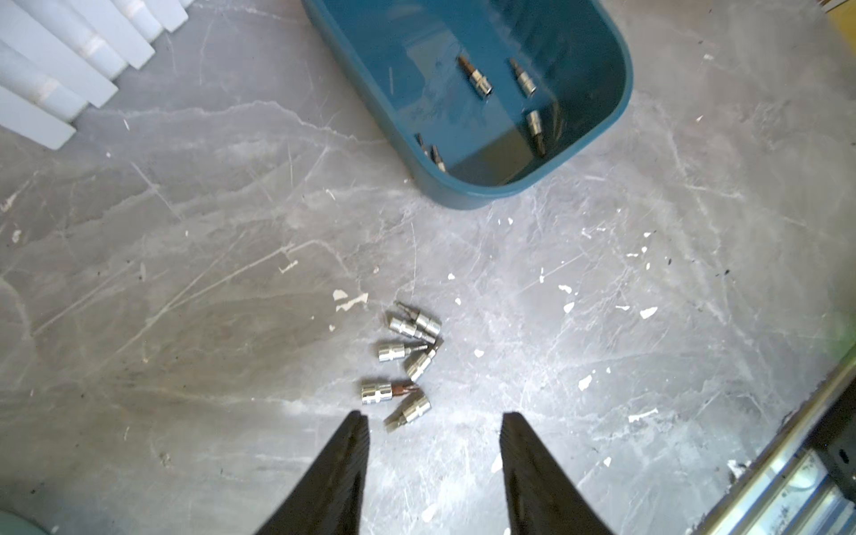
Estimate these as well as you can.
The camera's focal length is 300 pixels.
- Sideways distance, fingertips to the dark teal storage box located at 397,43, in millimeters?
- 27 millimeters to the left or so.
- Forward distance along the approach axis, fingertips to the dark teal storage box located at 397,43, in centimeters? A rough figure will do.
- That'd be 23 centimeters.
